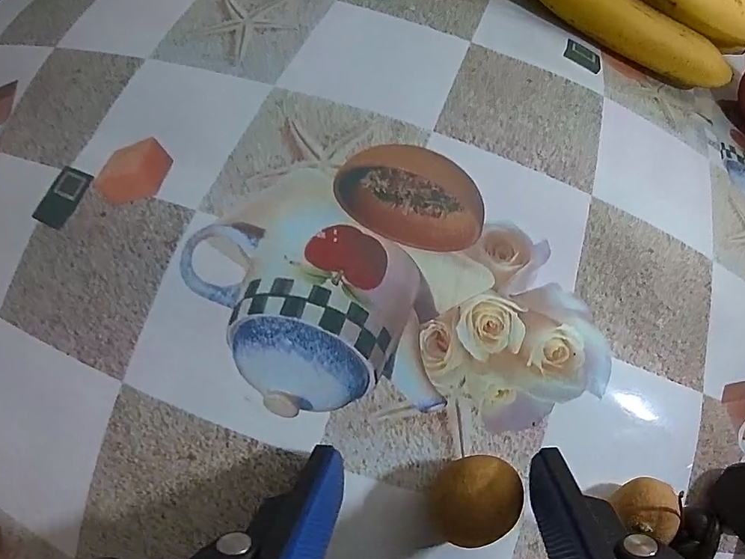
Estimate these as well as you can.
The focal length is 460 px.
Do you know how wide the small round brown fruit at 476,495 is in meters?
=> 0.025
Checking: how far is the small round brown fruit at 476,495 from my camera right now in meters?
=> 0.112
